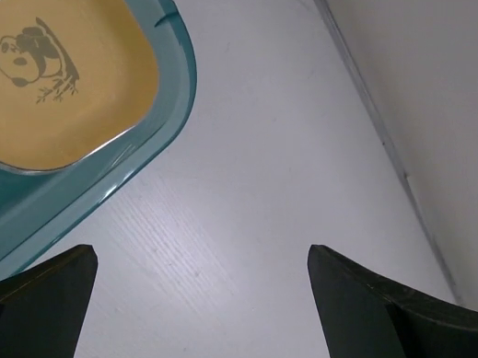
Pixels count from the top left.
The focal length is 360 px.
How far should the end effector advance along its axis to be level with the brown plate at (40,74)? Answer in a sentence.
In the pointing direction, the distance still to close between the jaws and the brown plate is 16.7 centimeters.
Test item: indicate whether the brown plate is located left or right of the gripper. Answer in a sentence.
With the gripper as reference, the brown plate sits to the left.
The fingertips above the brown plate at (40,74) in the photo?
No.
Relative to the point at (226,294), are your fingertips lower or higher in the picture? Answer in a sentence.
The fingertips are higher in the picture.
